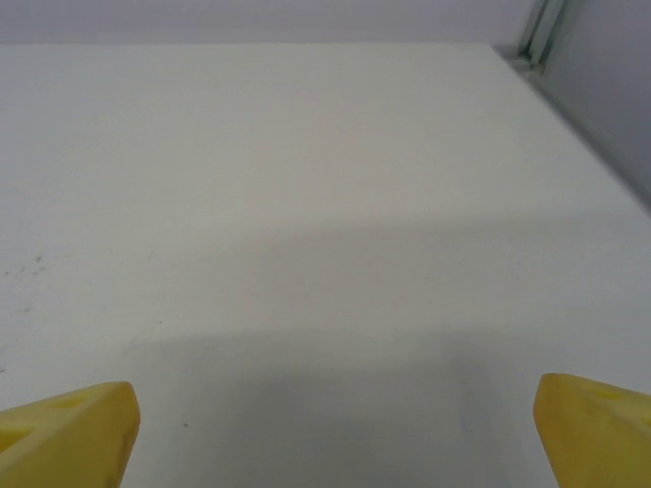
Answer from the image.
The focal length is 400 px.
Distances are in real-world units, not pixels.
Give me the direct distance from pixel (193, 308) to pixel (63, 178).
About 130 mm apart.
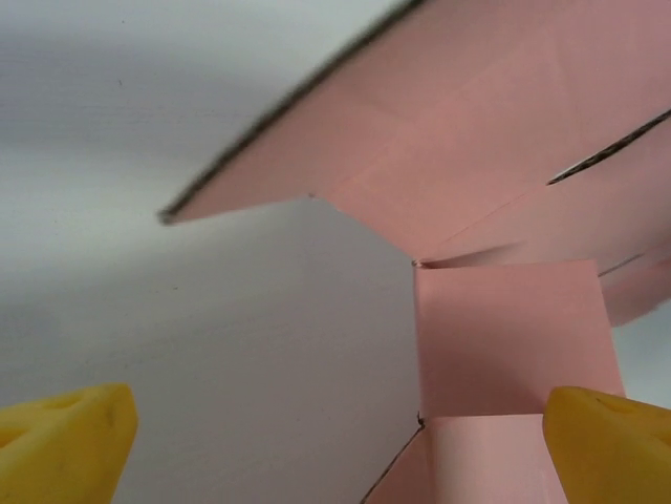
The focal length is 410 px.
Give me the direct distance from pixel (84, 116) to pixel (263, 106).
About 85 mm apart.
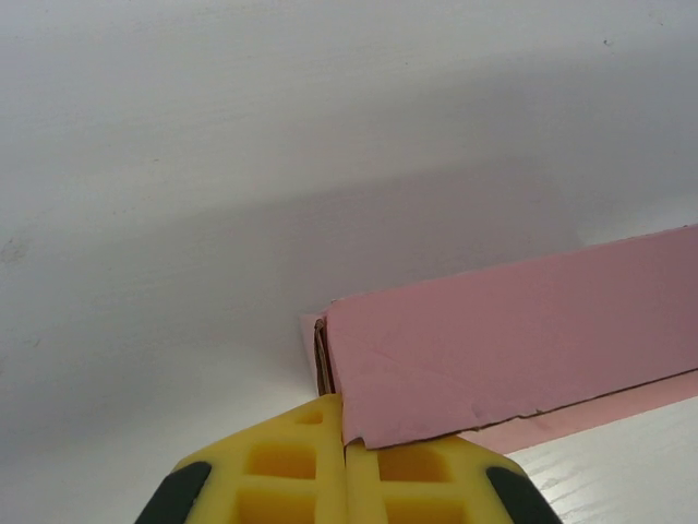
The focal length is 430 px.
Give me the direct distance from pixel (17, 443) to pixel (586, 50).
About 353 mm apart.
